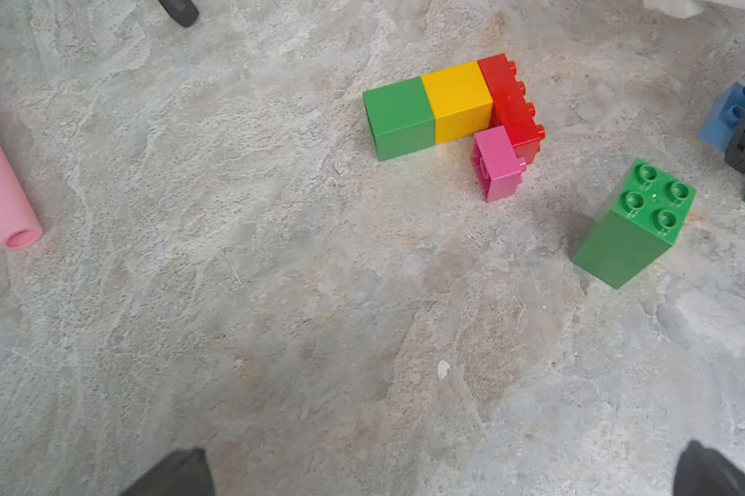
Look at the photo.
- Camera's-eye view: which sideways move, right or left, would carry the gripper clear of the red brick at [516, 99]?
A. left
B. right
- A
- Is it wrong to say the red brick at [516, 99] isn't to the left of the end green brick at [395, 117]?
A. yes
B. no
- B
